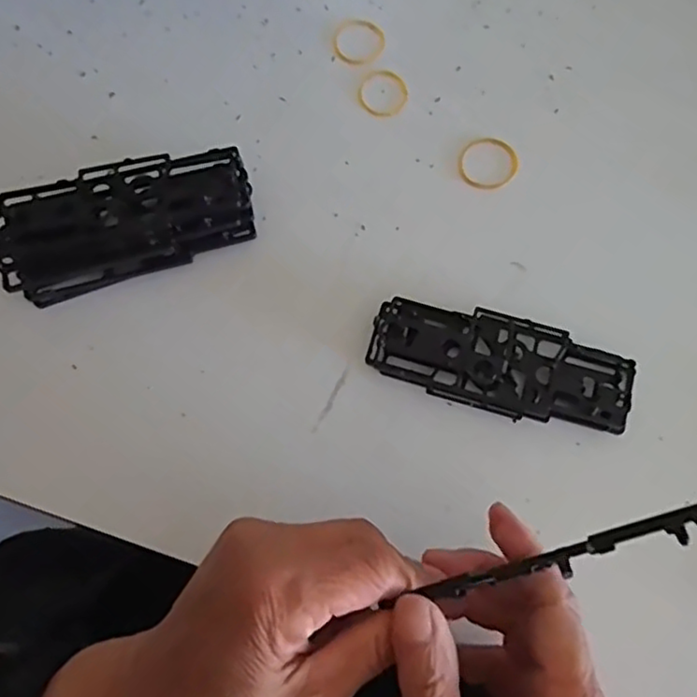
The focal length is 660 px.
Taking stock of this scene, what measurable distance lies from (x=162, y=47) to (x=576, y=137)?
0.249 m

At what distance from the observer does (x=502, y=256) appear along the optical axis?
0.343 meters

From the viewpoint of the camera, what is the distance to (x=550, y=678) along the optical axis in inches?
8.90

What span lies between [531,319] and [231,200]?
161 millimetres

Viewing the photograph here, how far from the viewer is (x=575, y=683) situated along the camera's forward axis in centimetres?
22.2

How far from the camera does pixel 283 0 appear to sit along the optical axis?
0.398 metres

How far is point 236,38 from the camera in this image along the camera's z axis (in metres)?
0.390

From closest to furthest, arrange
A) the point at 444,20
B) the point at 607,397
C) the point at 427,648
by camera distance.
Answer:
1. the point at 427,648
2. the point at 607,397
3. the point at 444,20

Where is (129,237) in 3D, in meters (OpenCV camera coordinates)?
(-0.109, -0.056, 0.328)

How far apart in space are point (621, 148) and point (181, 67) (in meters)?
0.259

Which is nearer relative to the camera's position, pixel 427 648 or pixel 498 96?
pixel 427 648

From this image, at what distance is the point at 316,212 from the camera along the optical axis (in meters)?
0.356

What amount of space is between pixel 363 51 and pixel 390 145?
0.066 metres

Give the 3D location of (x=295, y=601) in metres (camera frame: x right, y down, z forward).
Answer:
(-0.017, 0.080, 0.216)

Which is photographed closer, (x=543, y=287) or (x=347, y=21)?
(x=543, y=287)

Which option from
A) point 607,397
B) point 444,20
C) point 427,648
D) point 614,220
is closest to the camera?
point 427,648

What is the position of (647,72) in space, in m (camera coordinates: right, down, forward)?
(0.174, -0.161, 0.371)

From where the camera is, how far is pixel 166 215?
328 mm

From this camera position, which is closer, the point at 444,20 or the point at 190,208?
the point at 190,208

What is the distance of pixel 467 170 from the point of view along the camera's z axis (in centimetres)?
35.9

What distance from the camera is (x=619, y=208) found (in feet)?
1.149

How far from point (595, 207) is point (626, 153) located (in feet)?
0.129

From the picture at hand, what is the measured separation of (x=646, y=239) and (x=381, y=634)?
241 millimetres
